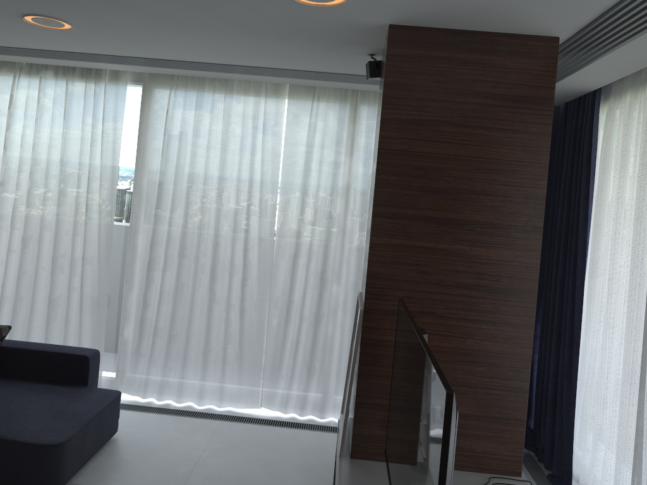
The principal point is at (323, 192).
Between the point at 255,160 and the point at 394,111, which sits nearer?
the point at 394,111

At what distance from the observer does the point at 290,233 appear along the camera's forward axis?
14.3 ft

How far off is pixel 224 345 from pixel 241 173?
134cm

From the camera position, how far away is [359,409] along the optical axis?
2614mm

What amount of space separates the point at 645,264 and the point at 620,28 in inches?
53.3

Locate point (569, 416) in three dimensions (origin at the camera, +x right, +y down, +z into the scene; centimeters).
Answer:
(160, 145, 362)

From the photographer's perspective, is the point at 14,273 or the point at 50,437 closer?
the point at 50,437

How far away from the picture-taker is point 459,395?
259 centimetres

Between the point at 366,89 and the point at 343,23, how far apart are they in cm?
155

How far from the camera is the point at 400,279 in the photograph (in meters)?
2.61

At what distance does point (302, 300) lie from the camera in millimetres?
4300

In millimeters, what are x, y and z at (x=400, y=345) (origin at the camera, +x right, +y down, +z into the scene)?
(316, 629, 2301)

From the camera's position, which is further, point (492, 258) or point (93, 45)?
point (93, 45)

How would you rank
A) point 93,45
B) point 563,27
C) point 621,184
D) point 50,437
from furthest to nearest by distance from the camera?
1. point 93,45
2. point 621,184
3. point 50,437
4. point 563,27

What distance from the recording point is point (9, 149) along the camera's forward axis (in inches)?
175

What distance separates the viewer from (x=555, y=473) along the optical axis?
3.66 metres

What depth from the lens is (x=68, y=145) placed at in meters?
4.44

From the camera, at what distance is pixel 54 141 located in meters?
4.48

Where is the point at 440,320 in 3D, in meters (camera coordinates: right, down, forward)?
(0.54, 0.60, 2.60)

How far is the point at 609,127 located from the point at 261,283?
2.67 meters

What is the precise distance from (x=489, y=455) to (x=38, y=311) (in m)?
3.60

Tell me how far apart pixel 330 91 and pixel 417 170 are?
1.88m

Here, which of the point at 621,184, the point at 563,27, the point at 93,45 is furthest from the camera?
the point at 93,45
